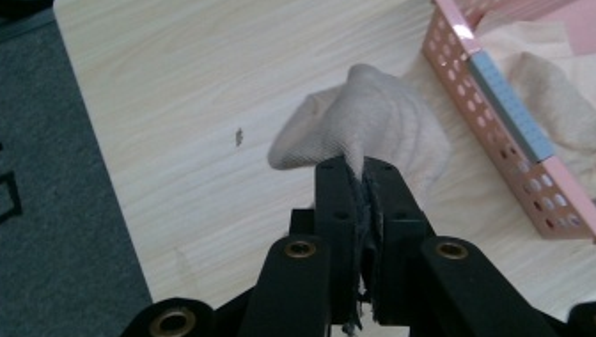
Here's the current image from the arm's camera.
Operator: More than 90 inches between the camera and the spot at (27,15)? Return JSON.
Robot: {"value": false}
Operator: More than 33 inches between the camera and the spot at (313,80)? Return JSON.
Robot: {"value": false}
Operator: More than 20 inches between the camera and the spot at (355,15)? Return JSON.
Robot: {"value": false}
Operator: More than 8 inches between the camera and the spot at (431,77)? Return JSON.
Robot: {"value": true}
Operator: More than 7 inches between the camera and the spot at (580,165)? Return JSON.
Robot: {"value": true}
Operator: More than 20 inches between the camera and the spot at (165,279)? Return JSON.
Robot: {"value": false}
